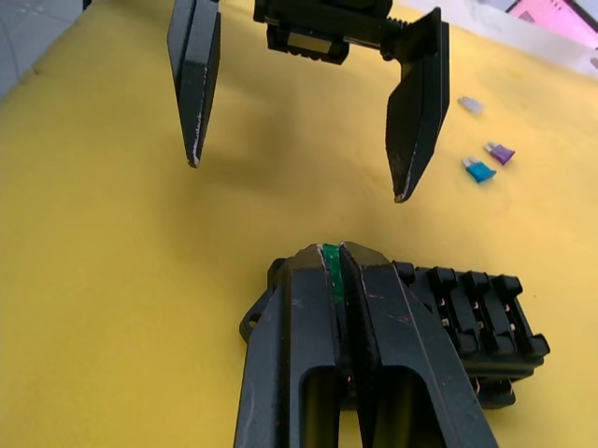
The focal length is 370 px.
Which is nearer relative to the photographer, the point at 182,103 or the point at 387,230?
the point at 182,103

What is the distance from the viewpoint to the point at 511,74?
1.198 ft

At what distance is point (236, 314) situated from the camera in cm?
12.8

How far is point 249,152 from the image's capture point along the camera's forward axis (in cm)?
17.9

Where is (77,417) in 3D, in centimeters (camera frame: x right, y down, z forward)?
(-6.0, 5.1, 9.9)

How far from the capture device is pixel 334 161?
19.4cm

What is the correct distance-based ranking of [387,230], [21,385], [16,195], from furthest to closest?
[387,230] → [16,195] → [21,385]

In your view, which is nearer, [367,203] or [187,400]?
[187,400]

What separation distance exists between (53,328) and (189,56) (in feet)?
0.31

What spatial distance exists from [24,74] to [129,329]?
0.14 metres

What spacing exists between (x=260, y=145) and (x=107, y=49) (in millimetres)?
100

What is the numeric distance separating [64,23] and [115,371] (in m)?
0.20

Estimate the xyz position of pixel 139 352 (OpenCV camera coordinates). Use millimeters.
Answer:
(-49, 38, 113)

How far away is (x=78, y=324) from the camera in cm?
11.2

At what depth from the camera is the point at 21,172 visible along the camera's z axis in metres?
0.14

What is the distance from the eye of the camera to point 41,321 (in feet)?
0.36

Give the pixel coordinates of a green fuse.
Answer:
(331, 265)

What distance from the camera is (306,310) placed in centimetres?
6.6
